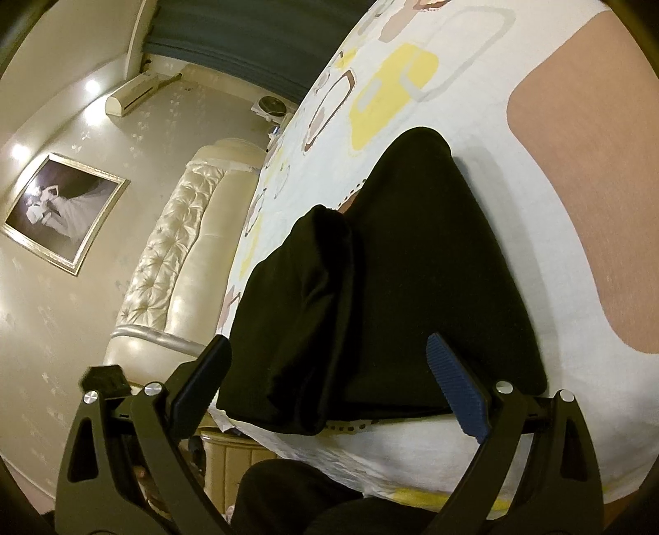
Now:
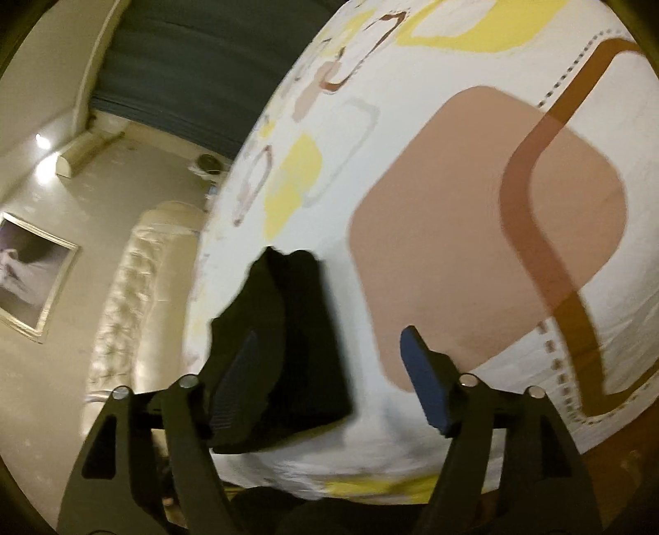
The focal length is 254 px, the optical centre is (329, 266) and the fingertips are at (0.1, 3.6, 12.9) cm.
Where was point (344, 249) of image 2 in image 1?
[502, 136]
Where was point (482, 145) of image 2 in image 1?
out of view
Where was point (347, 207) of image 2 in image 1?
[496, 92]
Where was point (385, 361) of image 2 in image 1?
[608, 303]
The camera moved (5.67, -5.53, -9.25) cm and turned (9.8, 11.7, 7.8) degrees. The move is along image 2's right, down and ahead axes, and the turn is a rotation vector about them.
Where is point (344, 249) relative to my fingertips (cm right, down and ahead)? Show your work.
In image 1: (502, 136)
Lens distortion: too large to triangulate
Estimated depth ≈ 23.4 cm
Right of the camera = (x − centre x) × depth ÷ focal length = (344 − 329) × 23.4 ÷ 254 = 1.4 cm
Down from the camera = (y − centre y) × depth ÷ focal length = (249 − 266) × 23.4 ÷ 254 = -1.6 cm
Offset = (right, down, depth) − fingertips = (1.4, -1.6, 23.4) − (0.1, 3.6, 12.9) = (1.3, -5.2, 10.5) cm
Is that point where the fingertips would close? no
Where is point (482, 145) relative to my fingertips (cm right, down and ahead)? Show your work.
In image 1: out of view, so can't triangulate
Estimated depth ≈ 13.4 cm
Right of the camera ≈ 10.2 cm
Down from the camera ≈ -8.2 cm
Offset = (right, down, depth) − fingertips = (10.2, -8.2, 13.4) − (0.1, 3.6, 12.9) = (10.1, -11.8, 0.5) cm
Is that point where the fingertips would close? no
